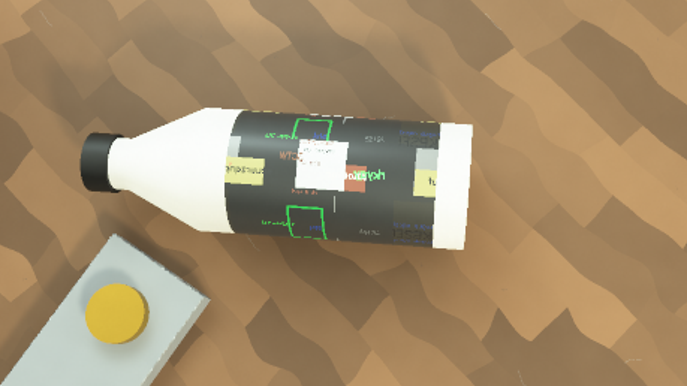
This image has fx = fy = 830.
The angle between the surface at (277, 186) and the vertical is 67 deg.
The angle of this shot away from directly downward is 14 deg.
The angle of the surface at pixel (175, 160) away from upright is 64 deg.
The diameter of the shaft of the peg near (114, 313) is 3 centimetres.
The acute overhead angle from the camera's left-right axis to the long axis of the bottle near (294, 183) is 5 deg.
